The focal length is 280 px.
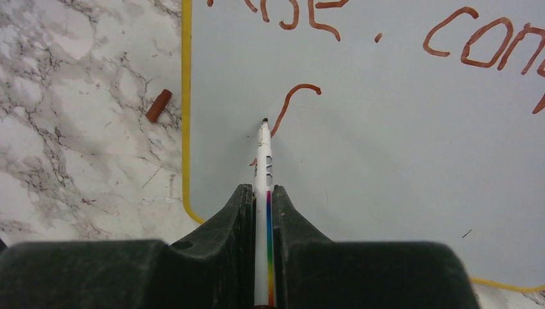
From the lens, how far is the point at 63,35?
13.54 inches

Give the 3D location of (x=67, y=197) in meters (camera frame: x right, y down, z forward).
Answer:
(-0.212, 0.042, 0.283)

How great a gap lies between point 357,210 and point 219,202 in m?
0.119

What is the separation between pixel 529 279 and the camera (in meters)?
0.249

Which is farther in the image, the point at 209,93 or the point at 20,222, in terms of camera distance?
the point at 20,222

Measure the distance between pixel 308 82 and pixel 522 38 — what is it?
0.399 feet

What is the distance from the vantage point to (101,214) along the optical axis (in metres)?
0.281

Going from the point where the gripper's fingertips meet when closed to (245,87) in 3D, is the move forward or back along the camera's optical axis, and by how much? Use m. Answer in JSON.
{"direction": "forward", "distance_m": 0.039}

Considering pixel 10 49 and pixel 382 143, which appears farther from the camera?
pixel 10 49

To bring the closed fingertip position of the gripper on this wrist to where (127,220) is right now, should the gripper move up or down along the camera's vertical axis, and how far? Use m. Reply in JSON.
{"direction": "down", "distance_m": 0.045}

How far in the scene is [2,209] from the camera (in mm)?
274

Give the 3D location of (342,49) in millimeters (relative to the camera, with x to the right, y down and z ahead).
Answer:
(41, -66, 168)

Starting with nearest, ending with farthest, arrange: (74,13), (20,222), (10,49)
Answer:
(20,222), (10,49), (74,13)

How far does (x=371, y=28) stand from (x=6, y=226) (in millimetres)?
366

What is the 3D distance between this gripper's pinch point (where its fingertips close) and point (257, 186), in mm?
11

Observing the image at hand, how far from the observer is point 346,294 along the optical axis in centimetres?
3.1

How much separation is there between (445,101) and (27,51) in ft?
1.465

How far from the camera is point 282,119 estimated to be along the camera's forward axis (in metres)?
0.198

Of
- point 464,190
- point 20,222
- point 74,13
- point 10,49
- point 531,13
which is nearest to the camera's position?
point 531,13

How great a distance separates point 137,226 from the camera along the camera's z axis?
0.280 m

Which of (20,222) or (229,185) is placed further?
(20,222)

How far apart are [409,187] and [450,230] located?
60mm

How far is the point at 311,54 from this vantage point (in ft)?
0.564

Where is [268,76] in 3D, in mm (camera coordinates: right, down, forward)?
(-4, -53, 182)

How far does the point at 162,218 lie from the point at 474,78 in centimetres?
28.6

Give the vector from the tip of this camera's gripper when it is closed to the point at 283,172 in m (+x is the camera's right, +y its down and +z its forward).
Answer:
(0.013, -0.007, 0.074)

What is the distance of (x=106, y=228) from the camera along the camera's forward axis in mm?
277
